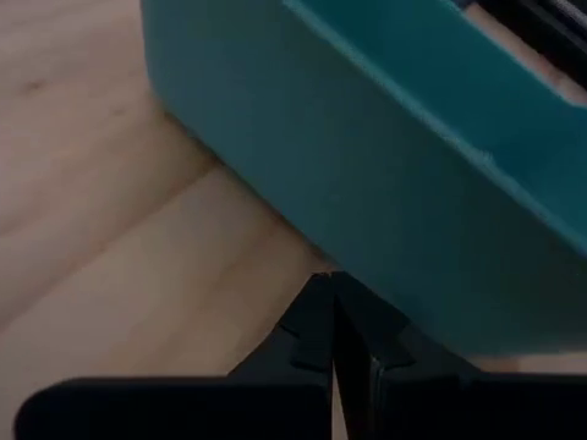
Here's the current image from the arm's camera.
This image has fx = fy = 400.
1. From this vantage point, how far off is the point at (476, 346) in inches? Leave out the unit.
5.0
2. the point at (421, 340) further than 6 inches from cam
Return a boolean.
false
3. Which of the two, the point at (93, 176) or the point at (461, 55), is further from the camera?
point at (461, 55)
